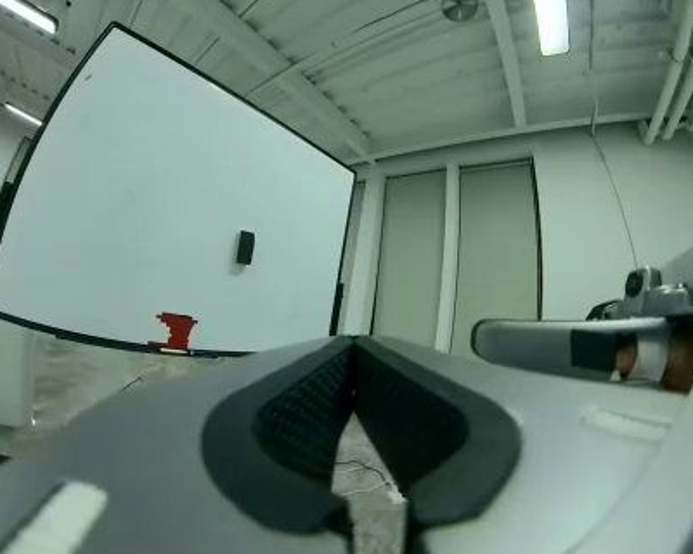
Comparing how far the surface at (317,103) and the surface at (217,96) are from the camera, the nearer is the surface at (217,96).
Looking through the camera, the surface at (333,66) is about 1.61 m away.
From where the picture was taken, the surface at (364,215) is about 2.63 m away.
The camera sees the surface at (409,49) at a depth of 1.34 m.
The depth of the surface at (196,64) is 1.65 m.
